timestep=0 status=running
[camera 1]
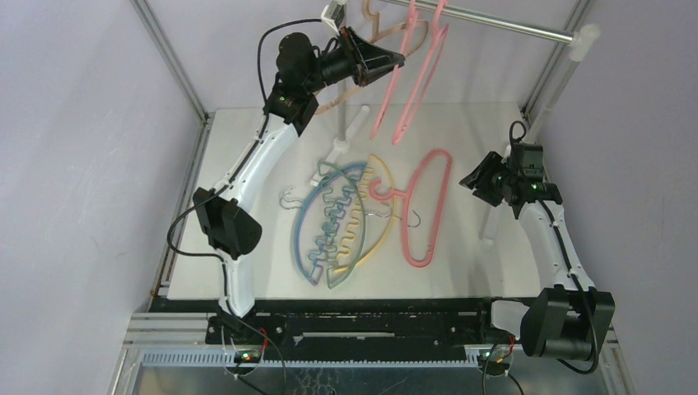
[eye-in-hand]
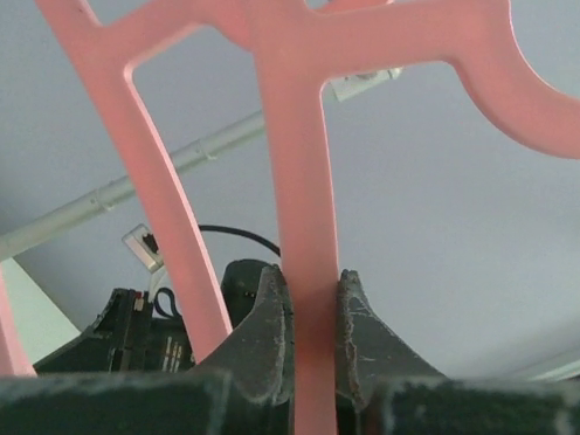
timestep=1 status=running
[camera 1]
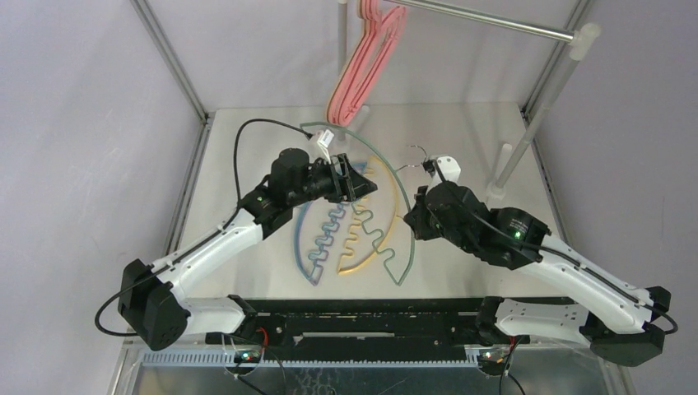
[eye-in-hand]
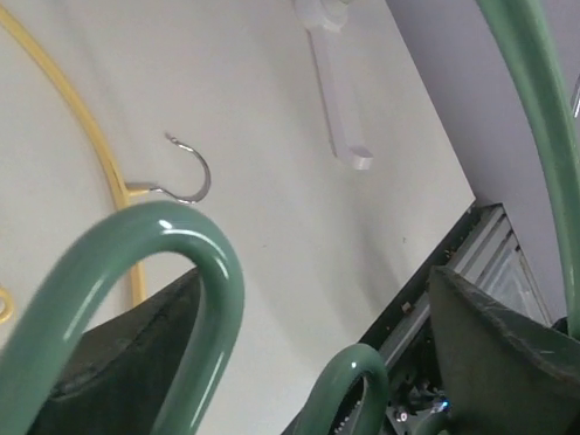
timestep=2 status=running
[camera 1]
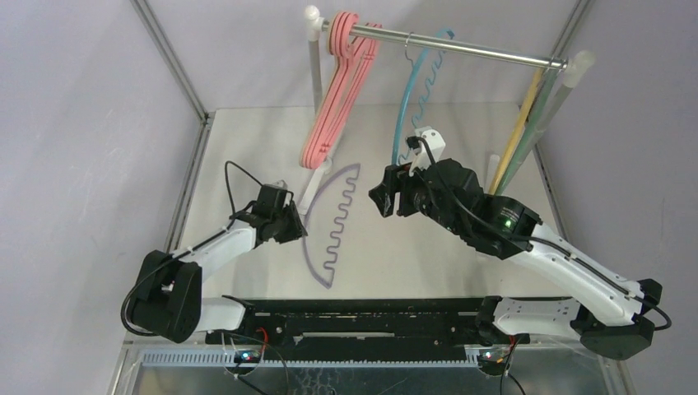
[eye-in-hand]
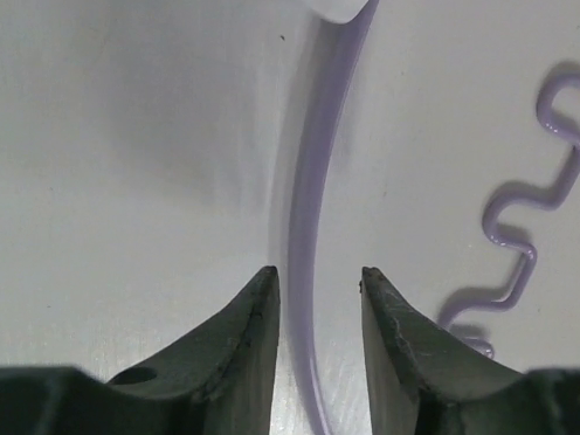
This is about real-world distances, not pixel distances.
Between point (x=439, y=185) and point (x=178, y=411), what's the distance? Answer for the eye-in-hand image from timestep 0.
73.1 centimeters
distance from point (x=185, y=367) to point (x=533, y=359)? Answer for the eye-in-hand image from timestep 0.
roughly 68.8 centimeters
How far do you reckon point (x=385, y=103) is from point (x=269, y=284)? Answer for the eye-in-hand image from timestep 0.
That's roughly 59.2 centimeters.
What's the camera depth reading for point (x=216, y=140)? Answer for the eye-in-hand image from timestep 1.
That's 44.4 centimeters.
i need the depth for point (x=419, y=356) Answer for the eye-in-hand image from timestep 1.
Depth: 54.5 centimeters.
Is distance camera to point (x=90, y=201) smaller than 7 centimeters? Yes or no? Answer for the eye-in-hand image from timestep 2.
No
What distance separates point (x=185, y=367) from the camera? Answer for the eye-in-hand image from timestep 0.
44.1 centimeters from the camera.
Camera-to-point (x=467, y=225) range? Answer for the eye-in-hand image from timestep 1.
Depth: 71.3 centimeters.
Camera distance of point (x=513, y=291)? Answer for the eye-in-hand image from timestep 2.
Depth: 21.2 centimeters.
